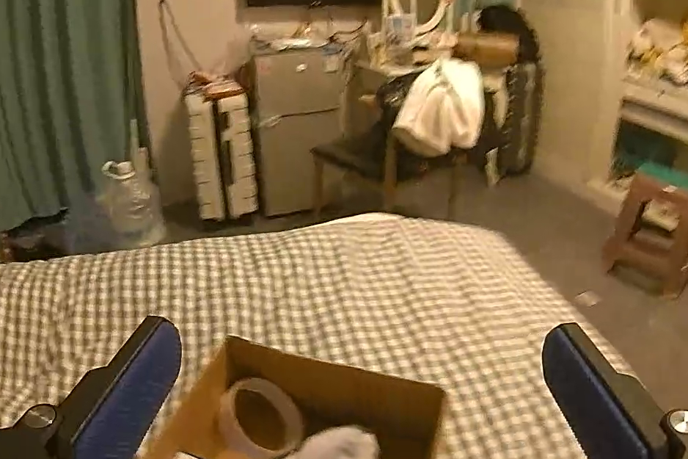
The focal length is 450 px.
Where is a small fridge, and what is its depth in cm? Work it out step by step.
Location: (296, 83)
Edge pixels: (298, 48), (303, 209)
Span in pixels = √((303 − 298)² + (209 − 48)²) = 161 px
True span ≈ 79.5 cm
Distance = focal length × true span ÷ span in pixels = 450 × 79.5 ÷ 161 = 222.2 cm
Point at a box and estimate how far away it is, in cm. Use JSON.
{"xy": [333, 394], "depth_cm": 40.8}
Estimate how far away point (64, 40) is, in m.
1.829
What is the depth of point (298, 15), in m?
2.250
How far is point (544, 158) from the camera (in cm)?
274.4
